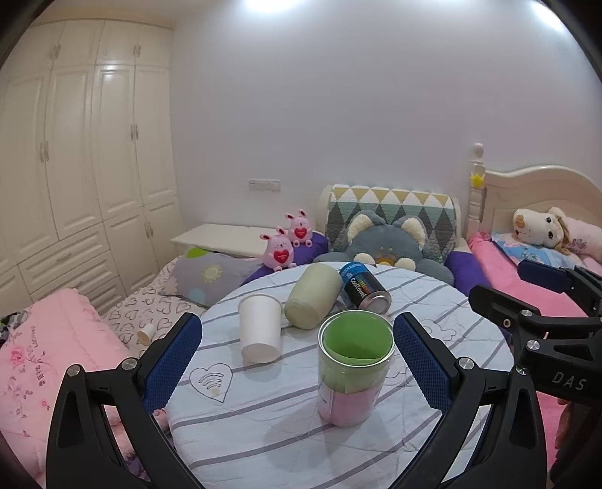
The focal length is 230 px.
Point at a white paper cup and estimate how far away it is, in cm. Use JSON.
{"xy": [260, 326], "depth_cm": 30.3}
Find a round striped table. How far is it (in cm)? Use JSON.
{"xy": [263, 433], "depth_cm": 19.6}
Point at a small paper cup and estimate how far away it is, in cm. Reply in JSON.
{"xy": [146, 333], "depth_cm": 84.0}
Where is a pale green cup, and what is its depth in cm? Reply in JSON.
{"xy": [312, 295], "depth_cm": 36.0}
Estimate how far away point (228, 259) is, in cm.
124.1
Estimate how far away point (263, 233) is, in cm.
154.3
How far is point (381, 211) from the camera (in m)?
1.059
